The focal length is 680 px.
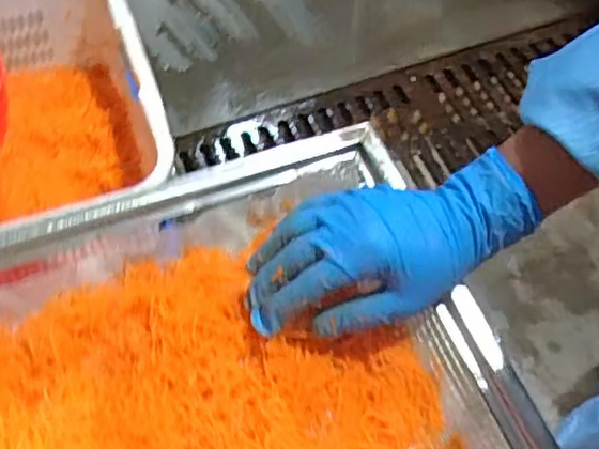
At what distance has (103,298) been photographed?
1.523 ft

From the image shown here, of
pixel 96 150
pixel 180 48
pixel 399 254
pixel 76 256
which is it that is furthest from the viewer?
pixel 180 48

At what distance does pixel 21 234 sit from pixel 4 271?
0.091ft

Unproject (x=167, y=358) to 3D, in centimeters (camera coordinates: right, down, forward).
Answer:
(-8.9, 9.0, 45.3)

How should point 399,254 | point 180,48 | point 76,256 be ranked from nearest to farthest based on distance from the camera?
point 399,254
point 76,256
point 180,48

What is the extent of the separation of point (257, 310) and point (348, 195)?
9.8 centimetres

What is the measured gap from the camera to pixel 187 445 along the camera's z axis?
432 mm

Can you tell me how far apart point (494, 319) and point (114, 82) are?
2.659 feet

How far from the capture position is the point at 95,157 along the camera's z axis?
3.199 ft

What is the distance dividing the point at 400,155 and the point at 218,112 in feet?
1.342

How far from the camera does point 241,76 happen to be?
5.112ft

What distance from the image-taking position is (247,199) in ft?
1.629

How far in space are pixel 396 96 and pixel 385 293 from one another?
3.841 feet

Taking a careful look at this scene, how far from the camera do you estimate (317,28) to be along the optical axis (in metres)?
1.573

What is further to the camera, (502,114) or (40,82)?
(502,114)

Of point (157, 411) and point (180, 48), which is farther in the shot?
point (180, 48)

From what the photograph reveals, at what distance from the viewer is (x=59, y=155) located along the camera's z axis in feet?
3.183

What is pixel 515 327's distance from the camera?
1.310 metres

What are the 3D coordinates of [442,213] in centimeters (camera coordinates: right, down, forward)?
(9.0, -0.7, 43.9)

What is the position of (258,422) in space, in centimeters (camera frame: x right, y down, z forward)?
(-2.7, 12.8, 44.3)

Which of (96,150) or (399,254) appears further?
(96,150)

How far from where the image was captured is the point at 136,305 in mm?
463

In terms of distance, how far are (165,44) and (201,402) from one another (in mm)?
1241
